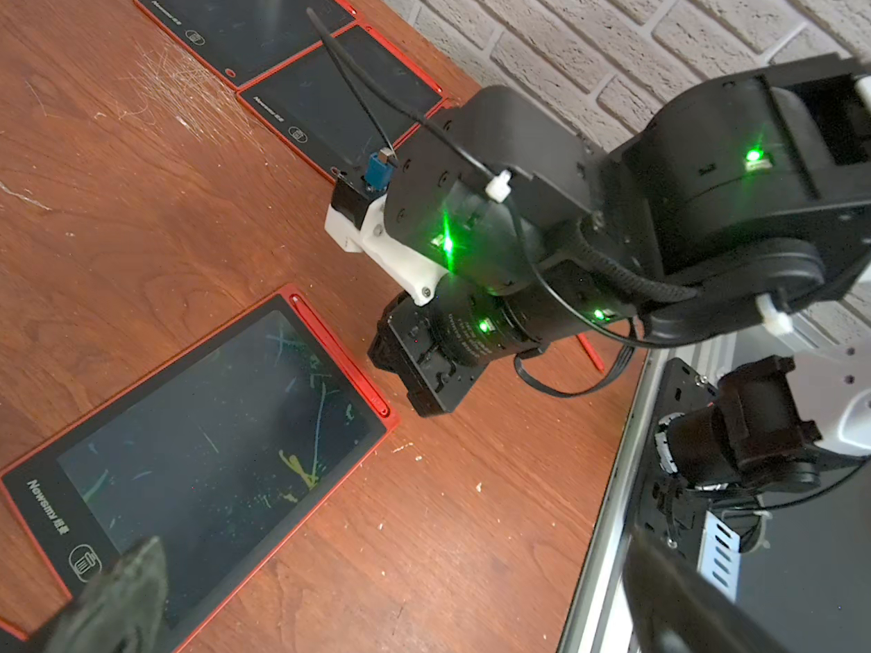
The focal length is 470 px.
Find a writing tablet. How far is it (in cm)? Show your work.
Position in the image: (208, 459)
Edges: (137, 382), (272, 553)
Apparent size = √((272 - 137)² + (553 - 382)²) = 218 px
Actual size ≈ 14.2 cm
Distance from the camera = focal length · actual size / apparent size = 470 · 14.2 / 218 = 30.6 cm
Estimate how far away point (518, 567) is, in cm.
35.8
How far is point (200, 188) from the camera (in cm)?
40.5
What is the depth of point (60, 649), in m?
0.07
